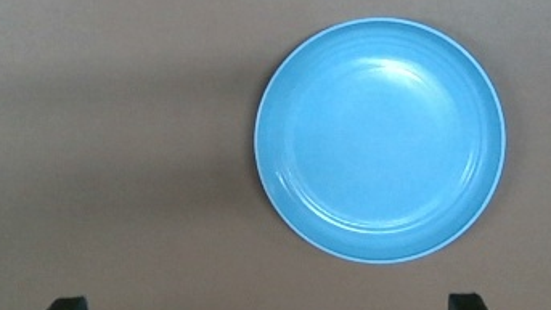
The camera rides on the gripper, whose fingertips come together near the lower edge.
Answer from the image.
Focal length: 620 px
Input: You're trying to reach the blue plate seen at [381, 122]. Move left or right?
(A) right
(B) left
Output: A
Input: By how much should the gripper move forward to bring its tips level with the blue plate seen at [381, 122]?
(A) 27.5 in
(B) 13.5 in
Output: B
